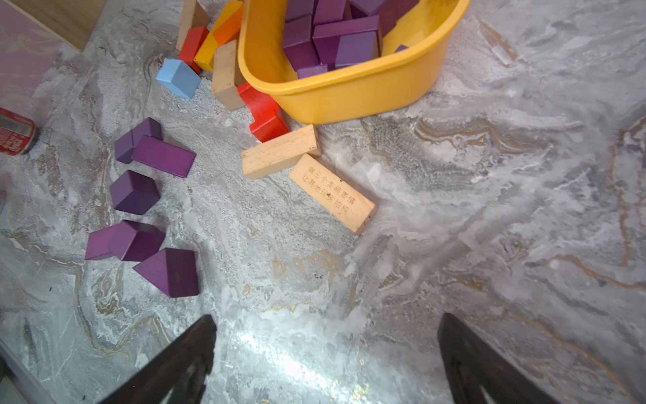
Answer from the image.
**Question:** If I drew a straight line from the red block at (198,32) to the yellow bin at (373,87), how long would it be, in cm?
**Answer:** Approx. 28 cm

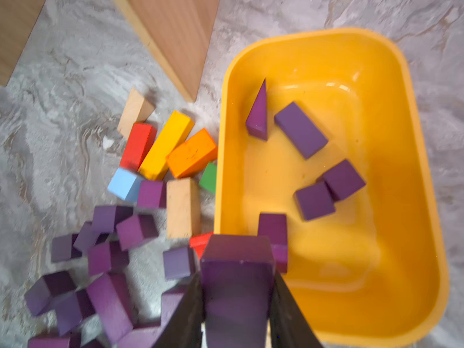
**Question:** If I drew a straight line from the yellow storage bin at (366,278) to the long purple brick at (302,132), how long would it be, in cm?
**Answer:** Approx. 15 cm

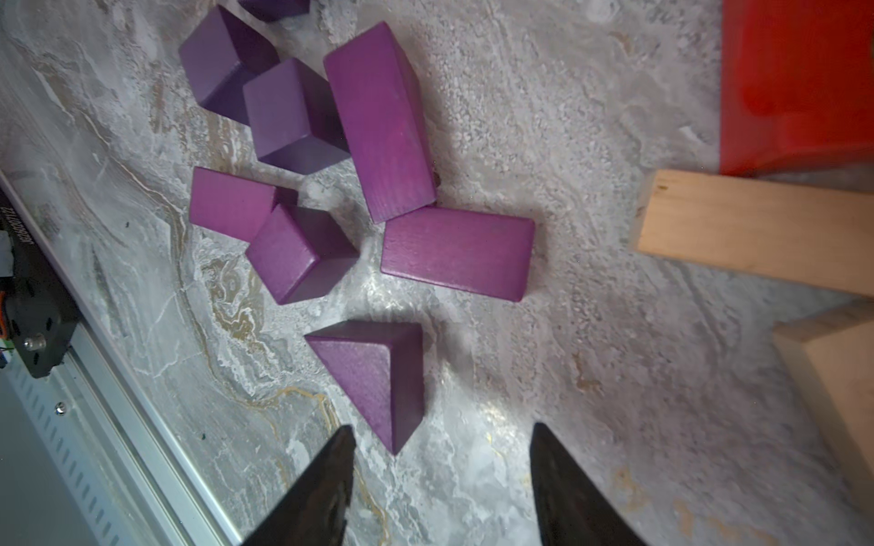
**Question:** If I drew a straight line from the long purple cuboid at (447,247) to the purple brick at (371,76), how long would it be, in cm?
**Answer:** Approx. 7 cm

